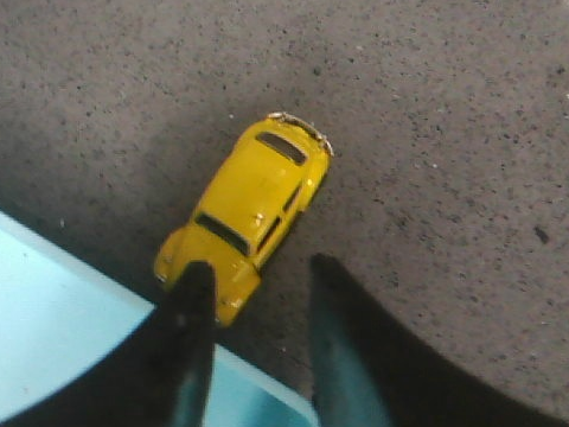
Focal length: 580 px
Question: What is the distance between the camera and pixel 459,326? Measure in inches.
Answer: About 11.2in

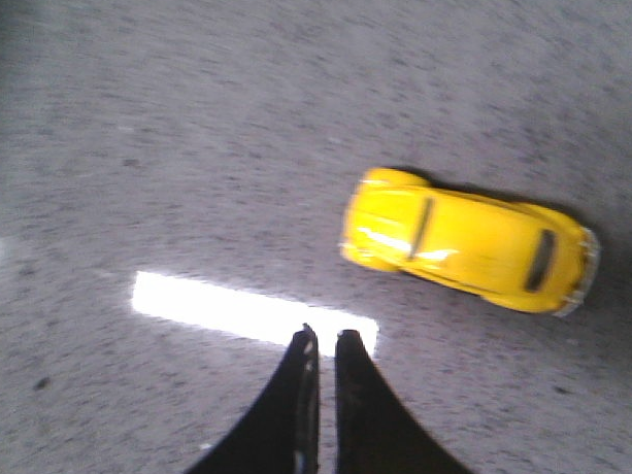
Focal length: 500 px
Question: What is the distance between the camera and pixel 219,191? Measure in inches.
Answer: About 11.0in

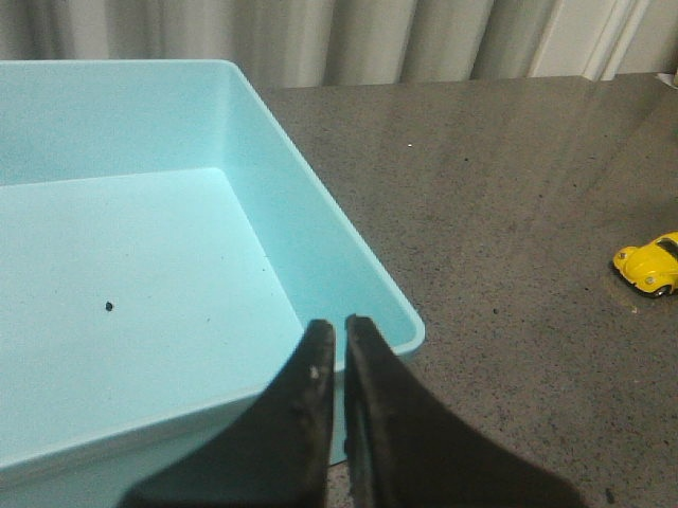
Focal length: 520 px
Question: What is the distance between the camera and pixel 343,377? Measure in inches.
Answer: About 4.1in

